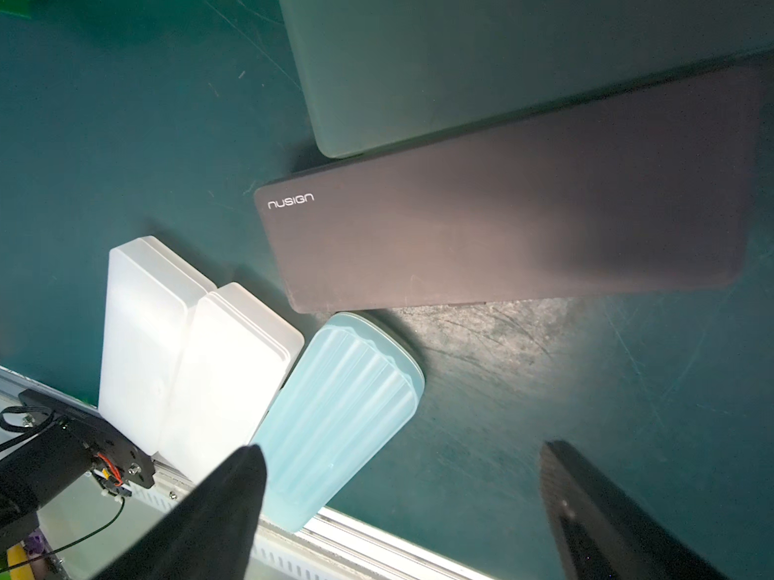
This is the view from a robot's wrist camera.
[INFO] fingertips → the frosted case at column 435, row 77: 13 cm
